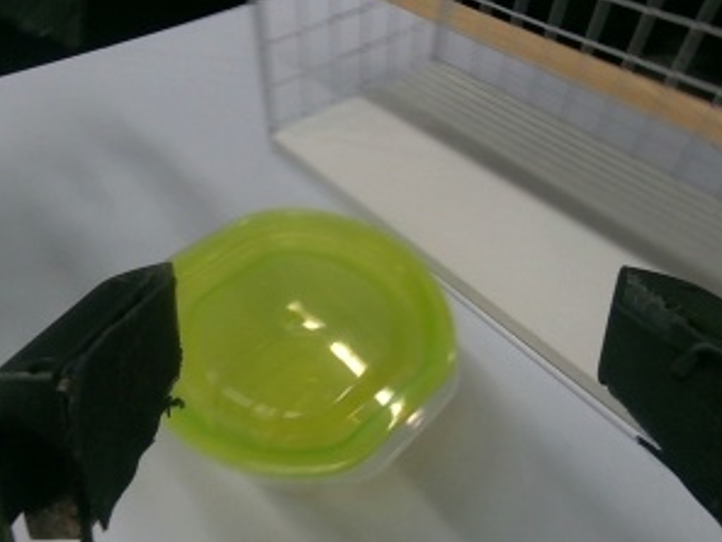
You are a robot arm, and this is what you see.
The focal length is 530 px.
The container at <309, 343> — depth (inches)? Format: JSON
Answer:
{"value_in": 7.2}
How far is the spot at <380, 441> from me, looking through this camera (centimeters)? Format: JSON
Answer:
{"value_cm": 14.7}
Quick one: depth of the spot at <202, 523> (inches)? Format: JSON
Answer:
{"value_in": 7.5}
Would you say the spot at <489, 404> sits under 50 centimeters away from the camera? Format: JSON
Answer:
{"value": true}
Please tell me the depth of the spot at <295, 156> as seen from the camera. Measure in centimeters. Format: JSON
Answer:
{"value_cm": 32.0}
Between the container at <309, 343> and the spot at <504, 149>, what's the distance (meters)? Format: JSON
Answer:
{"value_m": 0.204}
